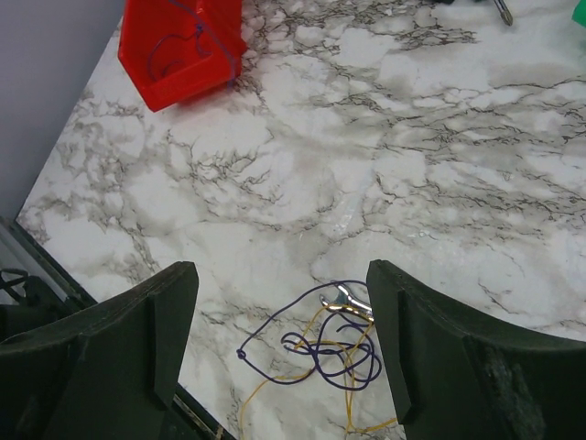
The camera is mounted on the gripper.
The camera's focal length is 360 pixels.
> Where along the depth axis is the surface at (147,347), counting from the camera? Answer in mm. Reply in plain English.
In this image, the depth of the surface at (147,347) is roughly 100 mm.
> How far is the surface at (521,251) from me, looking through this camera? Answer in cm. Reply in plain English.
From the viewpoint of this photo, the surface at (521,251) is 23.4 cm away.
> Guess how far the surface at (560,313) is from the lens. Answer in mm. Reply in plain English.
The distance from the camera to the surface at (560,313) is 216 mm.
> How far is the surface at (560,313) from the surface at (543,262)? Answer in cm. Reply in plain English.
Between the surface at (560,313) and the surface at (543,262), the distance is 3.1 cm.
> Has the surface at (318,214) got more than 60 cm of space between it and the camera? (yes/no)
no
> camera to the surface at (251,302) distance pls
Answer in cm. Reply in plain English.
Seen from the camera, the surface at (251,302) lies at a depth of 32.0 cm.
